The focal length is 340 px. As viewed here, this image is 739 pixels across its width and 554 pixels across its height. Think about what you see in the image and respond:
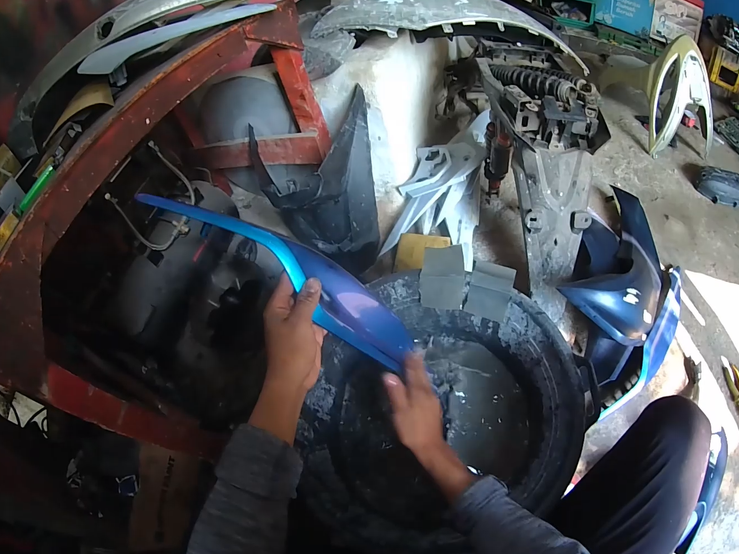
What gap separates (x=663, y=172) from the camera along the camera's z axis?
0.856 metres

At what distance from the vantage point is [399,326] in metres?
0.510

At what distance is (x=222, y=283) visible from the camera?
0.946m

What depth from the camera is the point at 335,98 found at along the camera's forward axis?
74.5 cm

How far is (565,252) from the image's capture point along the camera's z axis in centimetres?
64.7

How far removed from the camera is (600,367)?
567 millimetres

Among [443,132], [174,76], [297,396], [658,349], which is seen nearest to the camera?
[297,396]

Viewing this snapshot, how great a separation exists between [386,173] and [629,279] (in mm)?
683

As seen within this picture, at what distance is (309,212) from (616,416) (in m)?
0.874

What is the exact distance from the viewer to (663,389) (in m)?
0.553

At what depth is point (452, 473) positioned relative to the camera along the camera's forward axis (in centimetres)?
36.0

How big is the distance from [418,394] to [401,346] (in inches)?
3.19

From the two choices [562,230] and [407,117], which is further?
[407,117]

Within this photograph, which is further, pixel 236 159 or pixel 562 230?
pixel 236 159

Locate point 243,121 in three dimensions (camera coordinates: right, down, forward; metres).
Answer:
(-0.374, -0.455, 0.881)

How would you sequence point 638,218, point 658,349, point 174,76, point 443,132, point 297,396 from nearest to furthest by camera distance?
point 297,396 < point 174,76 < point 658,349 < point 638,218 < point 443,132

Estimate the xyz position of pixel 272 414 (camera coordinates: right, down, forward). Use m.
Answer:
(-0.097, 0.133, 0.306)

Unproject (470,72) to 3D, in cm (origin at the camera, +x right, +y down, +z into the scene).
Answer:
(34.8, -73.5, 102.2)

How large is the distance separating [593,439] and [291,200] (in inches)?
33.27

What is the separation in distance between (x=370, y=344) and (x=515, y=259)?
0.612 m

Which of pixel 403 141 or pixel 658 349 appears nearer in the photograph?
pixel 658 349

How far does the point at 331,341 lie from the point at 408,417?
0.660 feet

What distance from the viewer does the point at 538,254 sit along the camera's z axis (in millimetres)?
670
